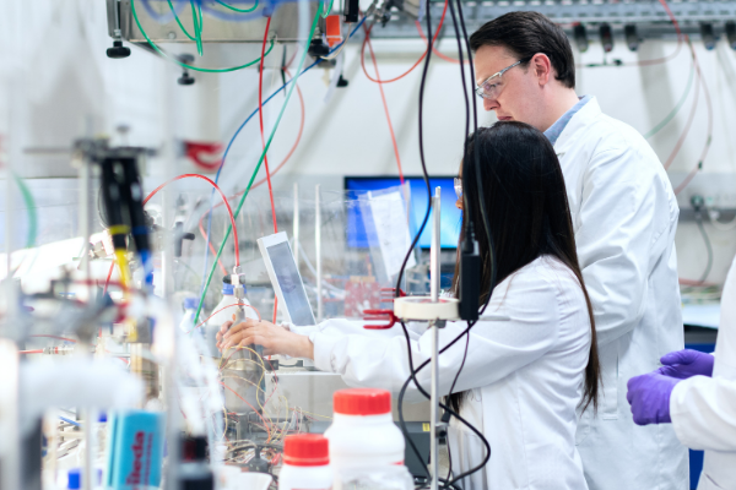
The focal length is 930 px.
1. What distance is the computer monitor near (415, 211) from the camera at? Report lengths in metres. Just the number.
3.46
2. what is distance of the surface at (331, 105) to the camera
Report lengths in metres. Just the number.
3.87
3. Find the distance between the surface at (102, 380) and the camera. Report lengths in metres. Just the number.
1.09
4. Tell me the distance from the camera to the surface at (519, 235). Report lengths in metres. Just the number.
1.73
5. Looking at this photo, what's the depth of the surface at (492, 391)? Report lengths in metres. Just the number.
1.71
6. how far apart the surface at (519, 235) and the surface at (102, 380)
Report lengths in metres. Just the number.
0.88
